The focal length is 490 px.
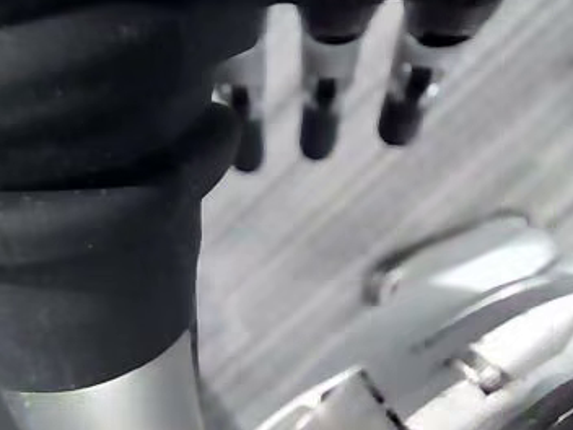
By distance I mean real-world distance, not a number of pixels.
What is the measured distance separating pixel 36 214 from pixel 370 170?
0.604m

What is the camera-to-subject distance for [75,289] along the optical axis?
0.219 ft

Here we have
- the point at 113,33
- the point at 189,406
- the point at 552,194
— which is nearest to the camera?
the point at 113,33

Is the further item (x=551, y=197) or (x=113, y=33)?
(x=551, y=197)

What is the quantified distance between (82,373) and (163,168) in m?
0.036

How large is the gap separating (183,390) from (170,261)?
0.098ft

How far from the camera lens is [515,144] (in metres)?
0.596

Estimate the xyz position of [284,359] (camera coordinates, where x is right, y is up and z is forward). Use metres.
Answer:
(-0.004, -0.191, 0.648)

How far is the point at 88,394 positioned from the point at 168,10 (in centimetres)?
5.9

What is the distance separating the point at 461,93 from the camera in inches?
24.35

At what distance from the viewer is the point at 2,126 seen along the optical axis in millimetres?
51

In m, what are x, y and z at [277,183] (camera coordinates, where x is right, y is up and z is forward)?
(-0.013, 0.044, 0.677)

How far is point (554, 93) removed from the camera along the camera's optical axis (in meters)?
0.587

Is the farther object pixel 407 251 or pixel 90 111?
pixel 407 251

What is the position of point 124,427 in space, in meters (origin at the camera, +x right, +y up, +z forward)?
(-0.027, -0.036, 0.082)

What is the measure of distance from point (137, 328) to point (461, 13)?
91mm

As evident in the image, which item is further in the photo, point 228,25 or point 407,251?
point 407,251

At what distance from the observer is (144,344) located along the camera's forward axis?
0.078m

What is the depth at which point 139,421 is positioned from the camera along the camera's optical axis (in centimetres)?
8.4

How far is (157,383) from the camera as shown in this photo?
0.273 feet

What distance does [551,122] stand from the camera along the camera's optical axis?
0.586m

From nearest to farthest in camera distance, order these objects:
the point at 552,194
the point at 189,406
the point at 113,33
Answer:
the point at 113,33
the point at 189,406
the point at 552,194

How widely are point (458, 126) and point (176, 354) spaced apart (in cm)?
59.5
